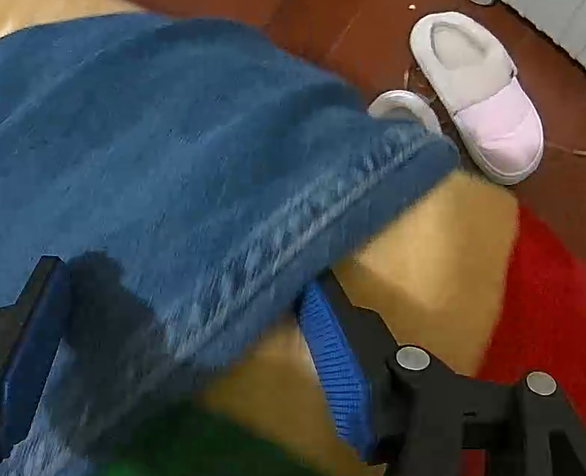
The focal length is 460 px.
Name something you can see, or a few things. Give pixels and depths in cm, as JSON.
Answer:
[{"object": "pale slipper", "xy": [476, 99], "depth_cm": 55.0}, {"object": "denim jacket", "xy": [78, 169], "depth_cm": 13.4}]

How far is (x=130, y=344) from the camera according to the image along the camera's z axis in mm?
107

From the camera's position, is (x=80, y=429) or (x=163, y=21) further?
(x=163, y=21)

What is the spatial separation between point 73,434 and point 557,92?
674mm

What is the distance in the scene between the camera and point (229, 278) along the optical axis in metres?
0.11

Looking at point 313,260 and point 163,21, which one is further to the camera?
point 163,21

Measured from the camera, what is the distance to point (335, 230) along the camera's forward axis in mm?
120

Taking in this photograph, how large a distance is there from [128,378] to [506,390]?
0.274ft

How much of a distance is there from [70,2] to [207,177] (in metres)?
0.15

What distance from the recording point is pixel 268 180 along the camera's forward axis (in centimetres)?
13.0

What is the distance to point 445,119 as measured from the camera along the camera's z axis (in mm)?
596

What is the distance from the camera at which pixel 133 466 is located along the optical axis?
0.10 metres

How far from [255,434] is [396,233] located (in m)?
0.06

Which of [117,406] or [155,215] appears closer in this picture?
[117,406]

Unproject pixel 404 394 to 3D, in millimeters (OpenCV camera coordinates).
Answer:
(21, 28, 79)

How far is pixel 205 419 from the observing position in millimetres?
104

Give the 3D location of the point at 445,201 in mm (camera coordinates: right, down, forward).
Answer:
(45, -9, 132)

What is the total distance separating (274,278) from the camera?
0.369 ft
